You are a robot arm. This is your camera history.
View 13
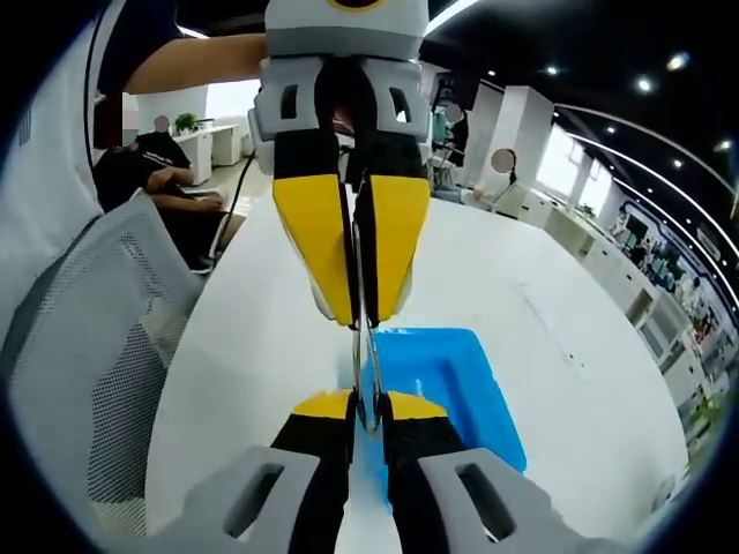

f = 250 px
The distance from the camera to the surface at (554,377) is 11 inches.
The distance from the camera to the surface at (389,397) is 4 inches.
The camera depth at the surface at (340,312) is 3 inches.
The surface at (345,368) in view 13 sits 10 inches from the camera.
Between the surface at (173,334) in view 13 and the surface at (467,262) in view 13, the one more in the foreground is the surface at (173,334) in view 13.
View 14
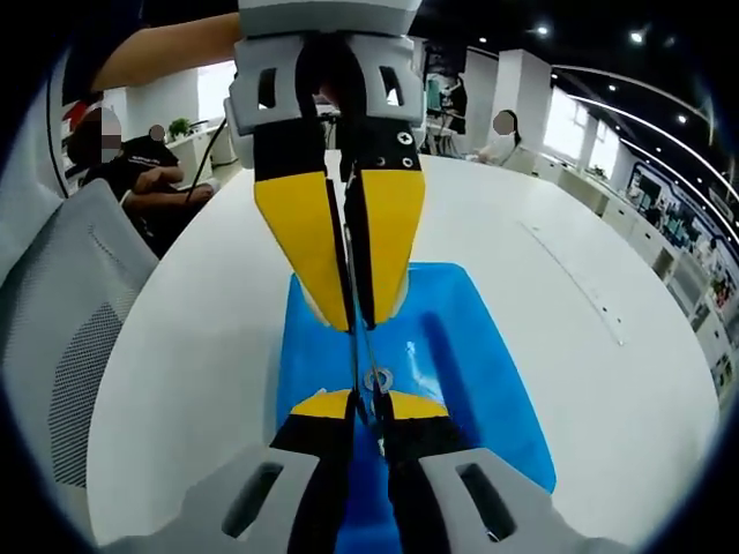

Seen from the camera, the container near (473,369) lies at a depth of 6 inches.
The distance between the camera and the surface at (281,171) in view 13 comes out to 3 inches.
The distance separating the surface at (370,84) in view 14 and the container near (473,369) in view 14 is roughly 7 inches.
